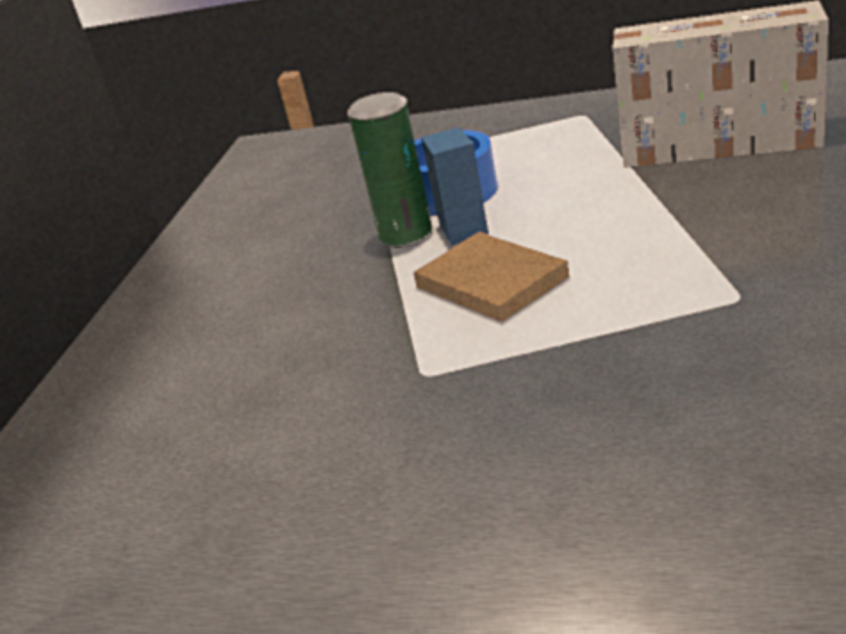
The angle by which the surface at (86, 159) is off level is 90°.
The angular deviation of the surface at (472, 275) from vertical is 90°.
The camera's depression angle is 31°.
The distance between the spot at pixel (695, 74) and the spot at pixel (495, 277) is 29.4 cm.
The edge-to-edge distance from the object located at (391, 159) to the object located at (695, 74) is 20.3 cm.
